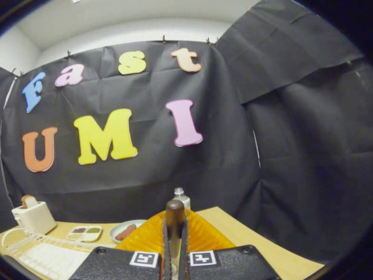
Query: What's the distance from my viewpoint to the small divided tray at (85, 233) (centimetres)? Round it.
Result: ~40 centimeters
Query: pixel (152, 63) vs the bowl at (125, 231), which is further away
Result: pixel (152, 63)
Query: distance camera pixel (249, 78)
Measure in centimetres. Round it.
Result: ~85 centimeters
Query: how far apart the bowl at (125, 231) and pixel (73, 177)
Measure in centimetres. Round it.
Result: ~45 centimeters
